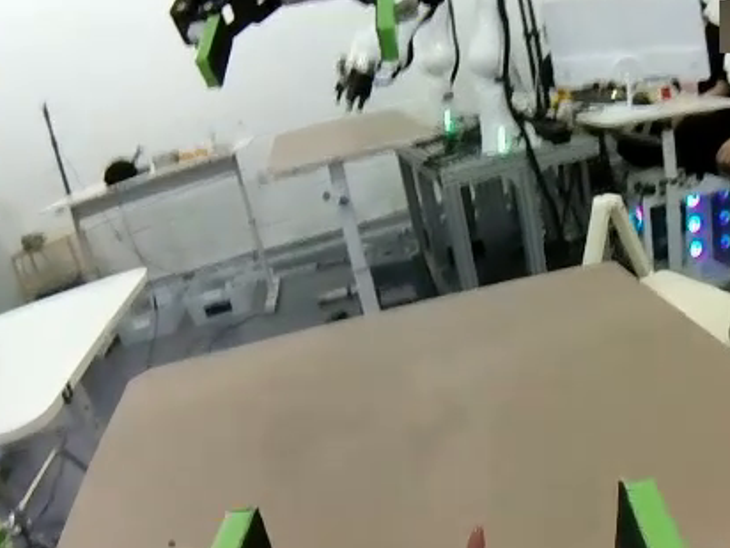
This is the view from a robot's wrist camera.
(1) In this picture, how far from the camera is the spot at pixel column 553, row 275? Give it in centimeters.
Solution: 73.6 centimeters
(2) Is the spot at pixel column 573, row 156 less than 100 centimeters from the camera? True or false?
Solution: false
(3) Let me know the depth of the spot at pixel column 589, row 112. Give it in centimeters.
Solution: 231.3 centimeters
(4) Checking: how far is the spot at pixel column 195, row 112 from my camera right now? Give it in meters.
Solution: 3.808 meters
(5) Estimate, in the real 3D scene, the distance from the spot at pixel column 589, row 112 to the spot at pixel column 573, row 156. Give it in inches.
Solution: 11.3 inches
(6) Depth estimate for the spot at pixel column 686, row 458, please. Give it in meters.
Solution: 0.394 meters
